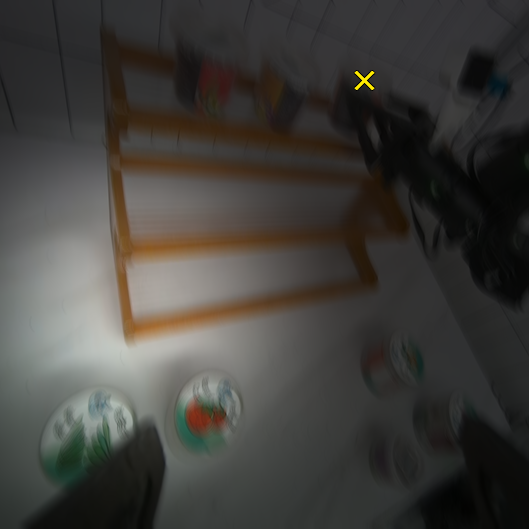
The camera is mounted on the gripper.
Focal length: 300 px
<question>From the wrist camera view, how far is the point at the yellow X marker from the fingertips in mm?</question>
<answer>Around 347 mm, I'd say.</answer>
